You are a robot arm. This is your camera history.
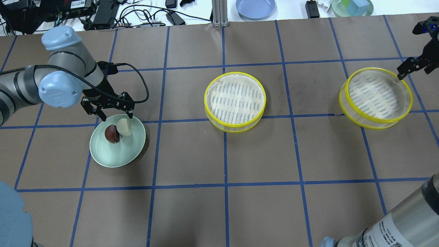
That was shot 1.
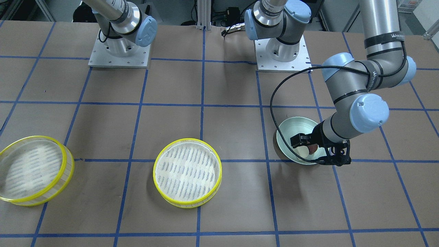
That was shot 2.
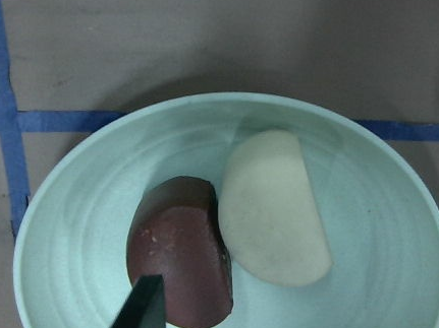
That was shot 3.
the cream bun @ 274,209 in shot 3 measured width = 3.9 cm.
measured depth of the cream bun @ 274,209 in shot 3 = 18.4 cm.
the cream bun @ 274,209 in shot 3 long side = 6.4 cm.
